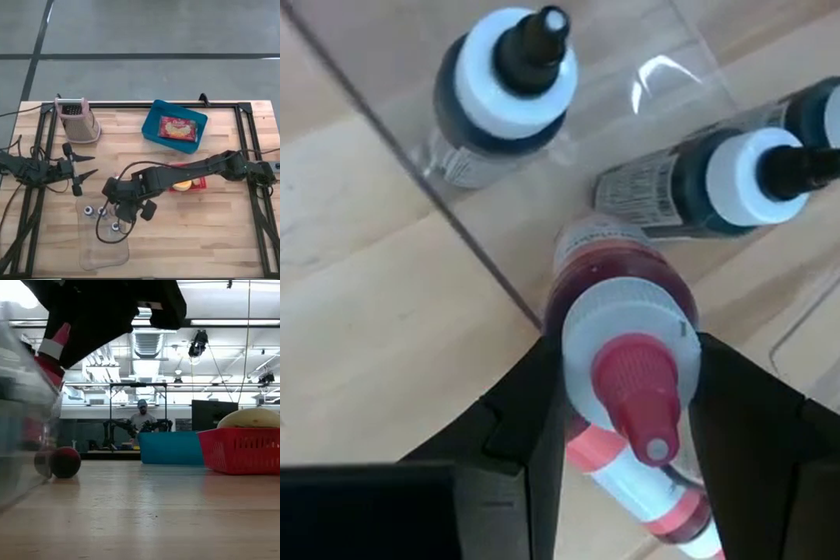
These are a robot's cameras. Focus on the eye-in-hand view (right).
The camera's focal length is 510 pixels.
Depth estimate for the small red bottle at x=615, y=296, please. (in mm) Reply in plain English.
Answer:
From where the picture was taken, the small red bottle at x=615, y=296 is about 98 mm away.
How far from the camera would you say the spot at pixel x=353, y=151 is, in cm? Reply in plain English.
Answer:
From where the picture was taken, the spot at pixel x=353, y=151 is about 19.8 cm away.
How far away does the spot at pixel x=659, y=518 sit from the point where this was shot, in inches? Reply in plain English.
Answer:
From where the picture was taken, the spot at pixel x=659, y=518 is about 8.2 in away.
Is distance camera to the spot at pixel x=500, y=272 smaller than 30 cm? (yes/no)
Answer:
yes
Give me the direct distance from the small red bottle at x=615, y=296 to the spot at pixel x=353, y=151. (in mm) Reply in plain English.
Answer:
A string stretched from the small red bottle at x=615, y=296 to the spot at pixel x=353, y=151 would measure 144 mm.
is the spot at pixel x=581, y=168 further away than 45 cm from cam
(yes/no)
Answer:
no
